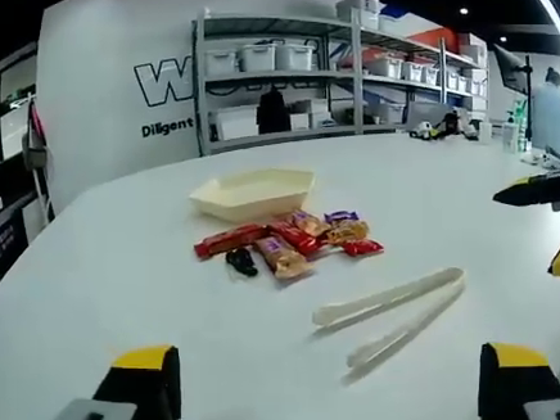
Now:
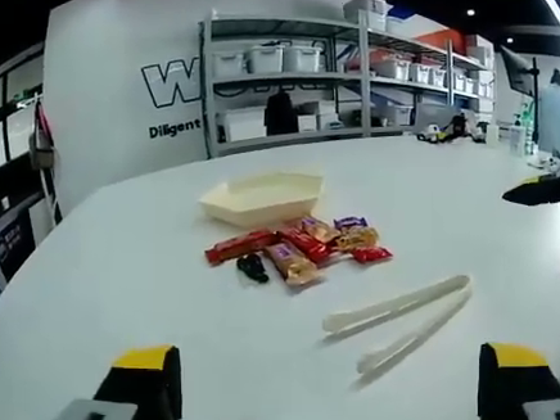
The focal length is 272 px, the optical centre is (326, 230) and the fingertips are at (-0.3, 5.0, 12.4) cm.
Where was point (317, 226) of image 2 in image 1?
[308, 220]
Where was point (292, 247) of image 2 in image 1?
[281, 240]
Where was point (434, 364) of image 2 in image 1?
[428, 357]
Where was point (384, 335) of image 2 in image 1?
[376, 328]
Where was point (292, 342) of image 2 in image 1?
[281, 335]
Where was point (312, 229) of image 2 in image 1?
[302, 223]
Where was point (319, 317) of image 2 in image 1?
[309, 310]
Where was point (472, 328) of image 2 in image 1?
[465, 320]
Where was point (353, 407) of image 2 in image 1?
[346, 403]
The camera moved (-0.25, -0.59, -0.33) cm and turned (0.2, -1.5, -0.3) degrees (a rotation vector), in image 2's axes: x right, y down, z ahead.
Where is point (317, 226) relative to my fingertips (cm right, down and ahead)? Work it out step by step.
Match in image 1: (308, 220)
Lens distortion: small
With the camera's turn undone = (308, 220) rotated by (-0.2, 1.5, 0.3) degrees = (315, 221)
Shift in y = 221 - 226 = -5 px, too small to triangulate
Depth by eye ≈ 33.6 cm
Right of the camera = (x - centre x) * depth / focal length = (317 - 326) * 33.6 / 272 = -1.1 cm
Down from the camera = (y - centre y) * depth / focal length = (226 - 230) * 33.6 / 272 = -0.5 cm
From the fingertips = (right, down, depth) - fingertips = (-1.1, -0.5, 33.6) - (-0.3, 5.0, 12.4) = (-0.8, -5.5, 21.2) cm
If I closed now, would that point be between the fingertips? no
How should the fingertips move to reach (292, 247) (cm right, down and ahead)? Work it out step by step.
Match in image 1: (281, 240)
Lens distortion: small
With the camera's turn undone = (281, 240) rotated by (-0.2, 1.5, 0.3) degrees = (288, 241)
Shift in y = 241 - 247 = -6 px, too small to triangulate
Depth by eye ≈ 28.9 cm
Right of the camera = (x - centre x) * depth / focal length = (292 - 326) * 28.9 / 272 = -3.6 cm
Down from the camera = (y - centre y) * depth / focal length = (247 - 230) * 28.9 / 272 = 1.8 cm
From the fingertips = (right, down, depth) - fingertips = (-3.6, 1.8, 28.9) - (-0.3, 5.0, 12.4) = (-3.3, -3.2, 16.5) cm
If I closed now, would that point be between the fingertips? no
